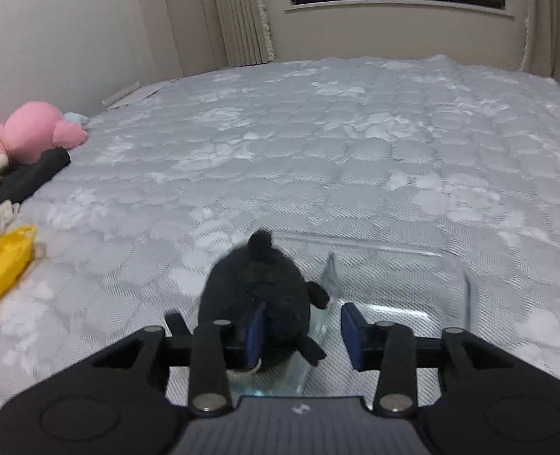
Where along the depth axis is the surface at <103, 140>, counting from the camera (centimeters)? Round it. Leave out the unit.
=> 83
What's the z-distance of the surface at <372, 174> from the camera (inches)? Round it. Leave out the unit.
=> 16
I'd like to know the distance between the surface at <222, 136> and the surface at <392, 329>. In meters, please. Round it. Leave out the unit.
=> 0.58
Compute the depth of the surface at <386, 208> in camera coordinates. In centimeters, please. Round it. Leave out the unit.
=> 35
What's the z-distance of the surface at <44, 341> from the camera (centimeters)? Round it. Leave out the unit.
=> 28
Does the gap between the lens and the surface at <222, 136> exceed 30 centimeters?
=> Yes
